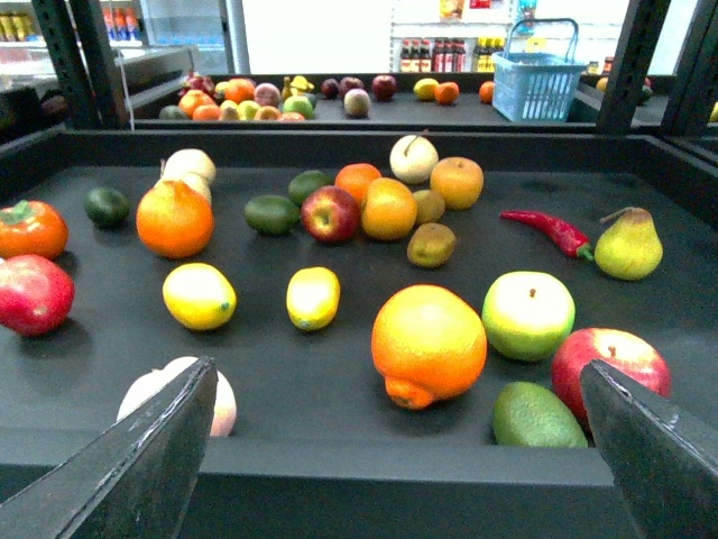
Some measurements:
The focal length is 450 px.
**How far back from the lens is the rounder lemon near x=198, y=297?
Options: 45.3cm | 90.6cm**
45.3cm

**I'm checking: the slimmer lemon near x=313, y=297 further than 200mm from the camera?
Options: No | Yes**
Yes

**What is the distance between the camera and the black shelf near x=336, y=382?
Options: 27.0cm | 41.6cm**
41.6cm

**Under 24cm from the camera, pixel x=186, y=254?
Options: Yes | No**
No

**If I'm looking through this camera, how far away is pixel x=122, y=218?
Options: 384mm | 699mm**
699mm

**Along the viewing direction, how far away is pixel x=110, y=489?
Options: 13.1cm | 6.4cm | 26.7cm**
6.4cm

